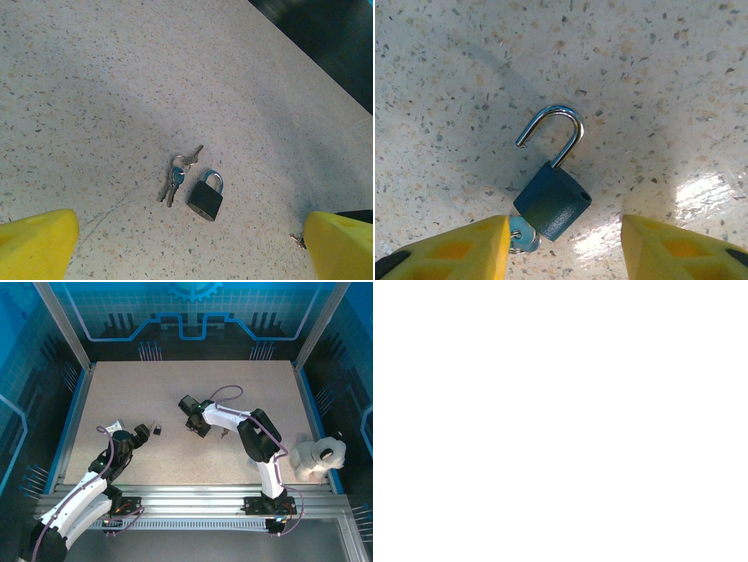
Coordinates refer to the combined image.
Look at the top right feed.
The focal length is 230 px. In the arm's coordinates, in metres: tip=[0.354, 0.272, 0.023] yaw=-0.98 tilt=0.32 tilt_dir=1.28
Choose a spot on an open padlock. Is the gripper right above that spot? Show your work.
Open padlock: at (552, 201)
Spot straight below the gripper: (565, 227)
Error right in the image ~ -0.003 m
Error up in the image ~ 0.013 m
Image right, in the arm's axes = (cos(yaw), sin(yaw)) = (cos(-0.98), sin(-0.98)) = (0.557, -0.830)
Image up, in the arm's axes = (-sin(yaw), cos(yaw)) = (0.830, 0.557)
Move = error right * image right + error up * image up = -0.003 * (0.557, -0.830) + 0.013 * (0.830, 0.557) = (0.009, 0.010) m
New position = tip + move = (0.354, 0.272) + (0.009, 0.010) = (0.363, 0.282) m
Length of the move = sqrt(0.009**2 + 0.010**2) = 0.013 m
Lined up (within 0.02 m)? 0.013 < 0.02, so yes
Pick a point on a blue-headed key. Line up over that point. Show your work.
Blue-headed key: at (524, 236)
Spot straight below the gripper: (565, 227)
Error right in the image ~ -0.021 m
Error up in the image ~ -0.012 m
Image right, in the arm's axes = (cos(yaw), sin(yaw)) = (cos(-0.98), sin(-0.98)) = (0.557, -0.830)
Image up, in the arm's axes = (-sin(yaw), cos(yaw)) = (0.830, 0.557)
Move = error right * image right + error up * image up = -0.021 * (0.557, -0.830) + (-0.012) * (0.830, 0.557) = (-0.022, 0.011) m
New position = tip + move = (0.354, 0.272) + (-0.022, 0.011) = (0.332, 0.283) m
Length of the move = sqrt((-0.022)**2 + 0.011**2) = 0.025 m
Lined up already (within 0.02 m)? 0.025 >= 0.02, so no
